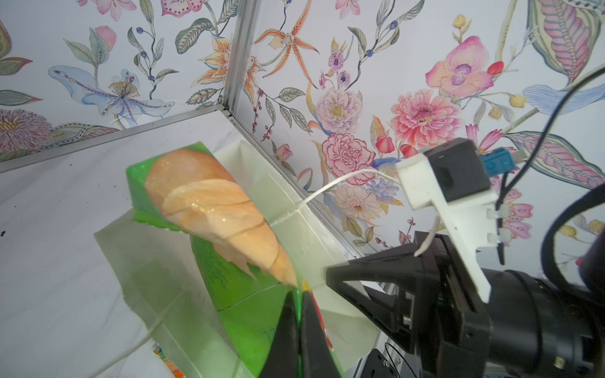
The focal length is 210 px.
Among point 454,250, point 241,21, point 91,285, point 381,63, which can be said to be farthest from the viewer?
point 241,21

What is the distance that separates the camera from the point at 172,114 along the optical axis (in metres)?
0.616

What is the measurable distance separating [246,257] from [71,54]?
547 mm

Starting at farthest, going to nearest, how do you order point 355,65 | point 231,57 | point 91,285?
point 231,57 > point 355,65 > point 91,285

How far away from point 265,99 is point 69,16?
0.409 metres

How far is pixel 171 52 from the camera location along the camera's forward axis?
1.652 feet

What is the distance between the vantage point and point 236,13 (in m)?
0.540

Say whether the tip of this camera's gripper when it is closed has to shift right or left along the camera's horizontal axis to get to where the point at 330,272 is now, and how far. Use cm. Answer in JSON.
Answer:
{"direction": "right", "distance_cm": 2.9}

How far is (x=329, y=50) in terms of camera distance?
1.564 feet

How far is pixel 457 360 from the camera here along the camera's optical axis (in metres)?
0.121

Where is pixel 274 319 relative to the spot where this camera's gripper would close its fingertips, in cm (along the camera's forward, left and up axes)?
(1.0, 1.1, -1.1)

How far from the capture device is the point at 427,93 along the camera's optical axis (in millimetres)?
403

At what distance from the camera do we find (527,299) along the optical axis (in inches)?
5.30

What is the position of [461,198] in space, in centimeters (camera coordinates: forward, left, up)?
(13.2, -10.1, -0.9)

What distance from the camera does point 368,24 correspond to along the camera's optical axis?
0.413m

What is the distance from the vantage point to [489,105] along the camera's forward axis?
14.13 inches

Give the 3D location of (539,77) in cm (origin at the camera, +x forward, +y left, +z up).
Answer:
(31.4, -35.5, 14.6)

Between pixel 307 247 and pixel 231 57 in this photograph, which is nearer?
pixel 307 247

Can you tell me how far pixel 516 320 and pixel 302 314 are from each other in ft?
0.475

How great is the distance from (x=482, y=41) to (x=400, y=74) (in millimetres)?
122

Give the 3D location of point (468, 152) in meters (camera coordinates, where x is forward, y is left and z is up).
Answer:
(0.124, -0.099, 0.017)

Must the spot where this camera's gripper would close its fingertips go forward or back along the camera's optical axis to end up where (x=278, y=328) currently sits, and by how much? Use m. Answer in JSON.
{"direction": "back", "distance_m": 0.022}

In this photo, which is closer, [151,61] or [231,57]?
[151,61]

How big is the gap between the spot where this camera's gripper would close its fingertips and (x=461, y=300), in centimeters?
10.4

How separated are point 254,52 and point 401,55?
39.6 cm

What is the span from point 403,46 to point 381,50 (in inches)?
1.61
